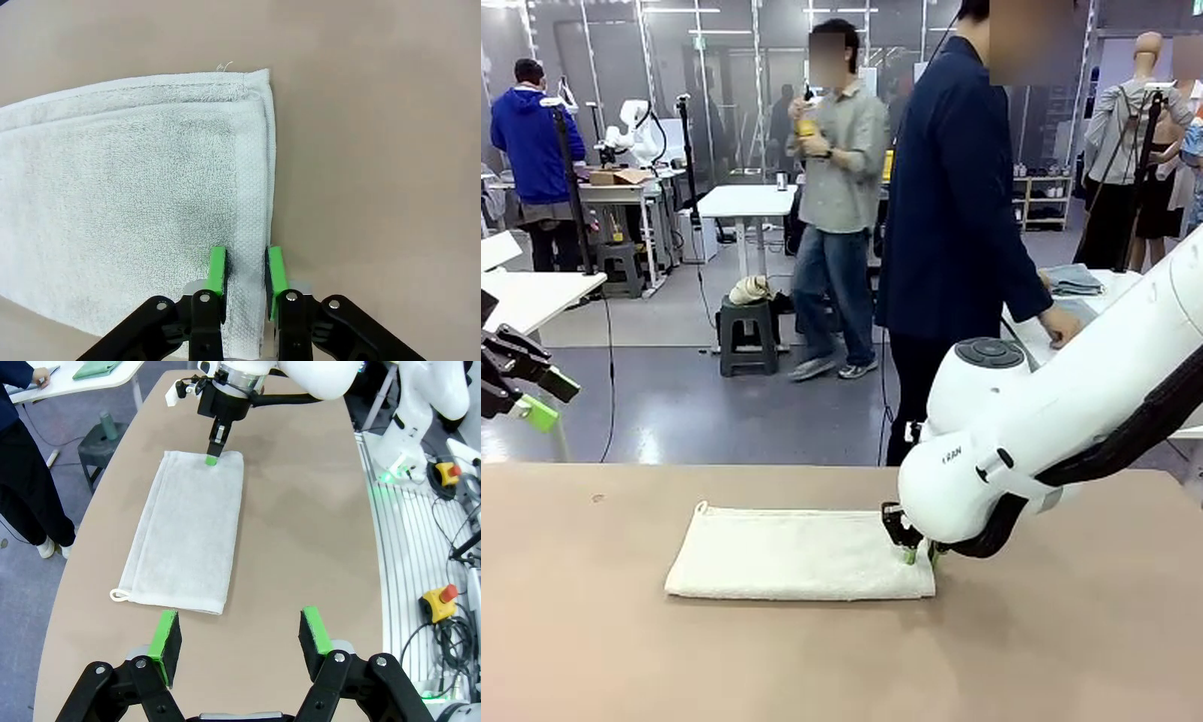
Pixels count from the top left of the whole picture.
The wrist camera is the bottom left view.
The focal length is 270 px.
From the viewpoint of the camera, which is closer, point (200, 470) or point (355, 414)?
point (200, 470)

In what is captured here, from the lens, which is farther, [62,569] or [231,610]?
[62,569]

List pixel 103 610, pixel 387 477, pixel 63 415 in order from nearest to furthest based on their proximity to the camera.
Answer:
pixel 103 610 → pixel 387 477 → pixel 63 415

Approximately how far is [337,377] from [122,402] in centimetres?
235.1

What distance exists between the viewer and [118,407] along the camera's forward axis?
2.025 meters

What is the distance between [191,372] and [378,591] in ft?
2.765

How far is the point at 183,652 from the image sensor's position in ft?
1.311

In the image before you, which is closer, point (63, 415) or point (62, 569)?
point (62, 569)

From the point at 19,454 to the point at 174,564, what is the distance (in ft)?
2.757

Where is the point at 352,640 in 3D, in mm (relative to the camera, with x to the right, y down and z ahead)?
(191, 157, 416)

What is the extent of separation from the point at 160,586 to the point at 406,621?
1.882ft

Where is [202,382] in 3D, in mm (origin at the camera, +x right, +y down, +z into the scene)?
(-64, -288, 415)

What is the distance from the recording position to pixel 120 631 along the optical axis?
0.408 m

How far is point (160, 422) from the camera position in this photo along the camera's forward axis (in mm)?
639

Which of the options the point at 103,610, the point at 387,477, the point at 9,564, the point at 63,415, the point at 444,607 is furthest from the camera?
the point at 63,415

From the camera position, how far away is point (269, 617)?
43.3 cm

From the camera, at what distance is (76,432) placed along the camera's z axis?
1.884 metres

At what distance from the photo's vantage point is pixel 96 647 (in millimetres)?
392

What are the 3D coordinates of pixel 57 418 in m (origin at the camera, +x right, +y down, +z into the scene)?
(-1.733, -1.229, 1.989)

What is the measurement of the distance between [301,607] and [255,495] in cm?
23.9

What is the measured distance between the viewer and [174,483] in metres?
0.546

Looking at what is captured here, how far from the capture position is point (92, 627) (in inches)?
15.99

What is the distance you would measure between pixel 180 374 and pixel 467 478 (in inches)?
43.80
